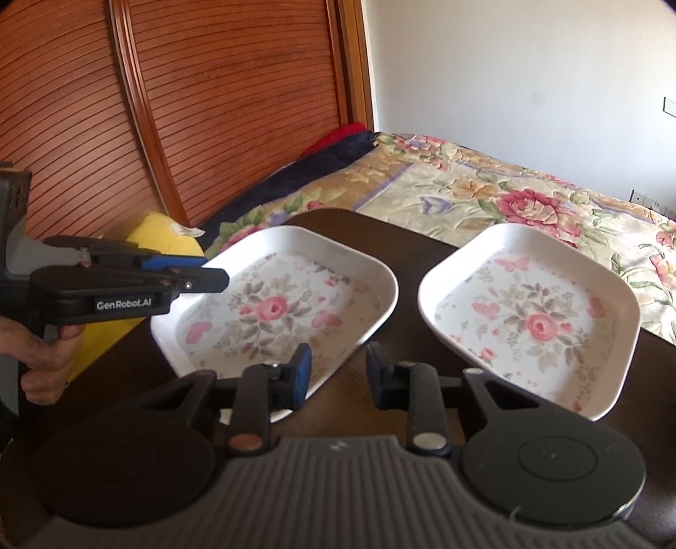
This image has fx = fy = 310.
I'd like the distance from the camera to the spot at 254,521. Report lengths in centimeters. Leave out the unit. 3.7
Which one is more distant from the lens: the spot at 244,104 or the spot at 412,29? spot at 412,29
How much farther than the spot at 526,358 is the spot at 460,213 from the camera (centimeters)? Leave out the unit. 59.7
For this image, determine the depth of the spot at 569,277. Report lengths in centimeters. Leave out the unit. 20.2
Depth estimate for the spot at 157,84, please. Report lengths in centimeters. Leave out the unit. 51.0
What's the distance between the spot at 569,277 and the spot at 526,358 (centimeters)? Leave out the unit. 9.3
